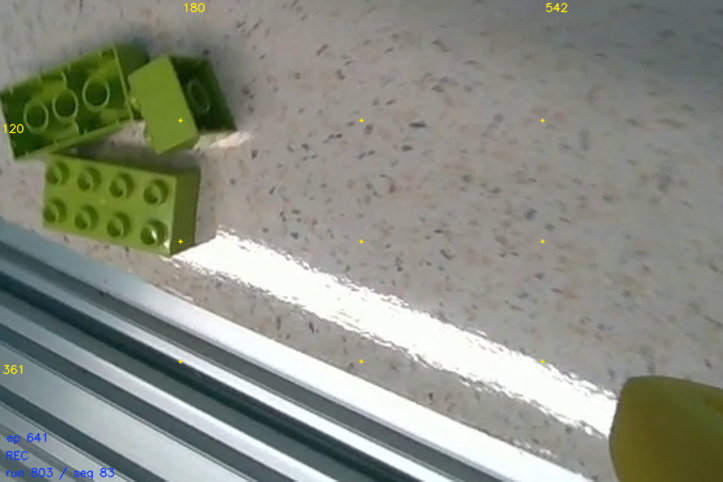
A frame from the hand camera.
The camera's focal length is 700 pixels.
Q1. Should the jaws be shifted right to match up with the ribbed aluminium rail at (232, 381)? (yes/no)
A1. No.

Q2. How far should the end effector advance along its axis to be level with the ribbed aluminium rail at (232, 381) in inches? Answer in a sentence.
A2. Looking down the gripper's axis, the fingertips are behind the ribbed aluminium rail at (232, 381) by 5.8 inches.

